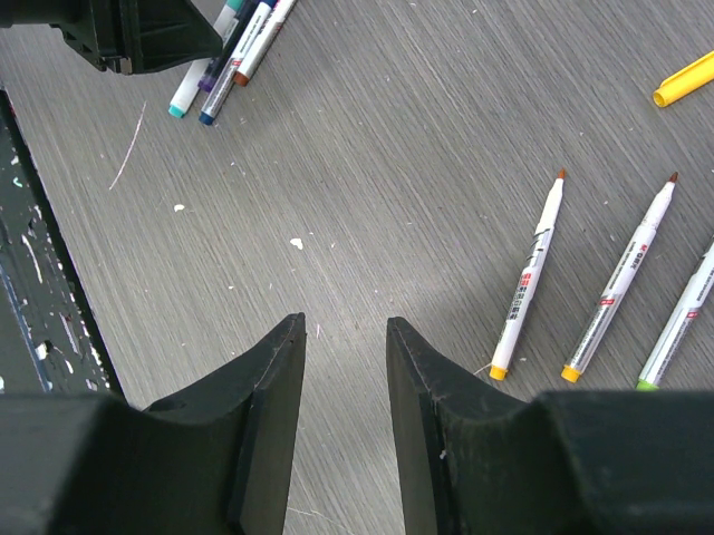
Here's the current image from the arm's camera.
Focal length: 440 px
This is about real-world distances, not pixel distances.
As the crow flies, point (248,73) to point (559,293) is eleven inches.
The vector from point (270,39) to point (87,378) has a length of twelve inches.
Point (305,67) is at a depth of thirteen inches.
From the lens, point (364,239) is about twelve inches away.
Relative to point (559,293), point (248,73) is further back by two inches.
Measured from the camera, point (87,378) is fourteen inches away.
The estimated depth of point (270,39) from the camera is thirteen inches.
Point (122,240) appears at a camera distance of fourteen inches.
